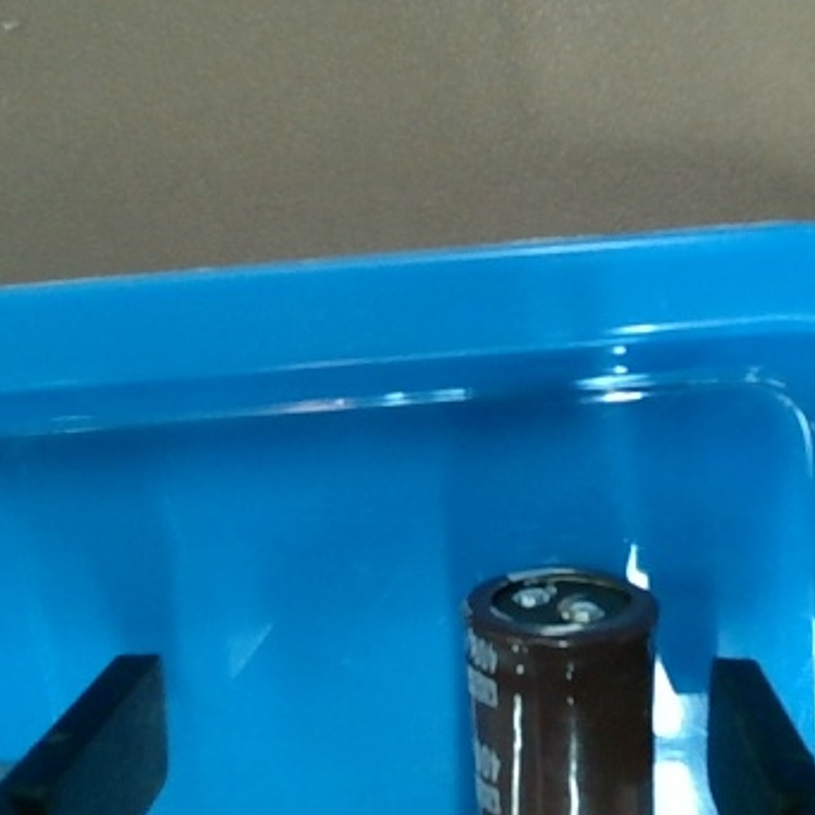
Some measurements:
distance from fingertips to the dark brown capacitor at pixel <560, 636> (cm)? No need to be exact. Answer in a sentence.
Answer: The gap from the gripper tips to the dark brown capacitor at pixel <560, 636> is around 5 cm.
